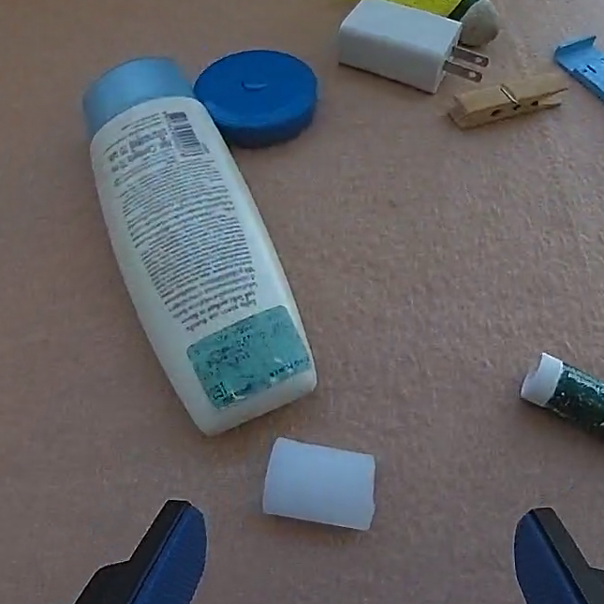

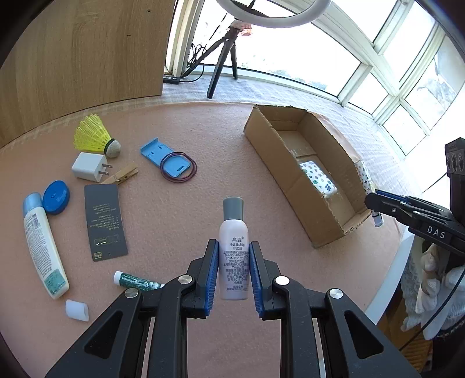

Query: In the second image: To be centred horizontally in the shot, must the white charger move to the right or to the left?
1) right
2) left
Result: 1
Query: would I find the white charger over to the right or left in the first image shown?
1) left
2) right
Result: 2
